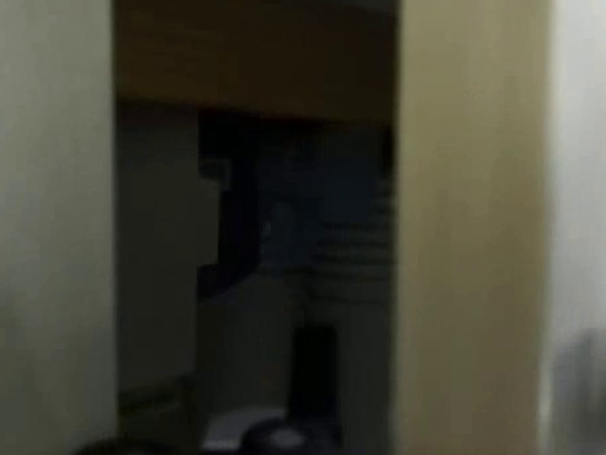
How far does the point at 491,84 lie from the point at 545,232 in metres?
0.020

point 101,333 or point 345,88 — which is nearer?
point 101,333

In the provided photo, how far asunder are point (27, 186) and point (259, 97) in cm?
15.5

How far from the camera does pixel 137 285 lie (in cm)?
25.9

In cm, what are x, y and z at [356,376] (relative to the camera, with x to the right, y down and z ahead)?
(2.7, 7.5, 48.6)

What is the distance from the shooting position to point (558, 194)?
0.409 ft

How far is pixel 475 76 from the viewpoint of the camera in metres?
0.126

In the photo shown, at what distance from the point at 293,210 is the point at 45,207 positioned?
289 millimetres

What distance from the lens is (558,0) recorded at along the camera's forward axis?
0.123 meters

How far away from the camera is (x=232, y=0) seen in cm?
24.8

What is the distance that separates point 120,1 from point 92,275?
11.3 cm

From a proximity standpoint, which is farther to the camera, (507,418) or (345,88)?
(345,88)

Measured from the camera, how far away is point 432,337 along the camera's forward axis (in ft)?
0.416

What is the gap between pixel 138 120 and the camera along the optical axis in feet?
0.832

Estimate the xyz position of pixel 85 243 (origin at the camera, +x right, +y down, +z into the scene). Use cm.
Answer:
(-2.7, 0.2, 12.2)

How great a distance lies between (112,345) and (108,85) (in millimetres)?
33

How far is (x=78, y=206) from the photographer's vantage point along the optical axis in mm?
120

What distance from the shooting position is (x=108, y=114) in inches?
4.89

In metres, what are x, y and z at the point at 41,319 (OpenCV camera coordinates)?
(-0.031, 0.011, 0.116)
